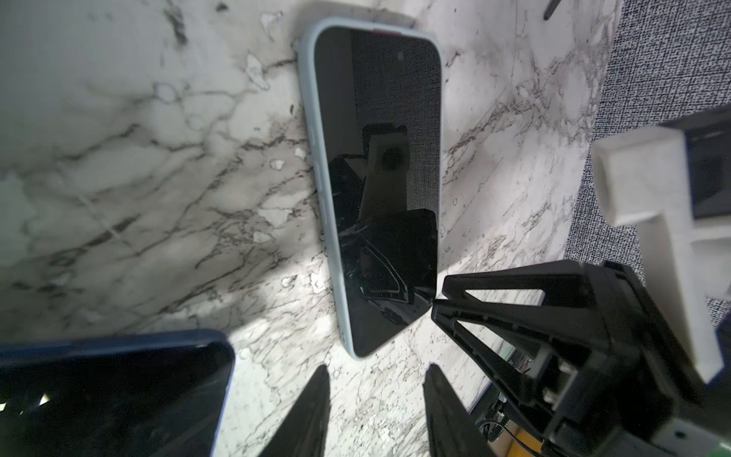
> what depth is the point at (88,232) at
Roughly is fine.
It's 0.07 meters away.
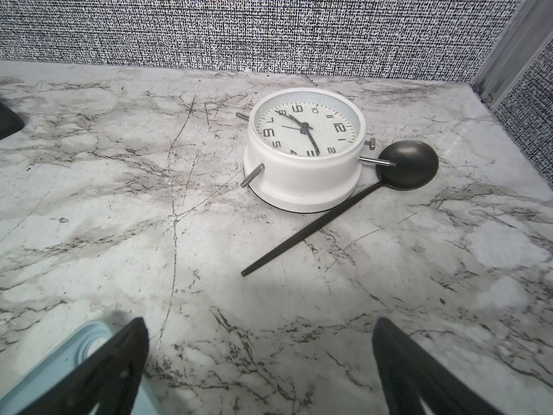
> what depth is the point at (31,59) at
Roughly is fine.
It's 0.41 meters away.
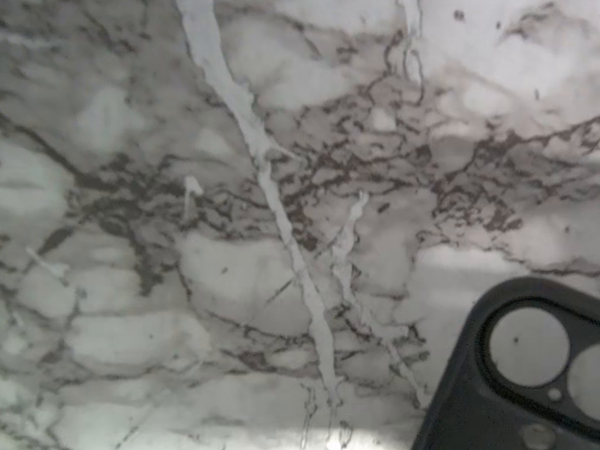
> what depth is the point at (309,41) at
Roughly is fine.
It's 0.10 meters away.
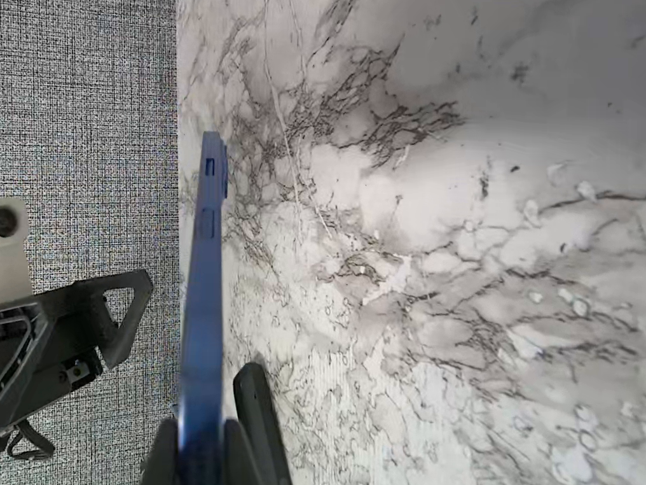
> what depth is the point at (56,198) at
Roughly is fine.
It's 0.62 meters away.
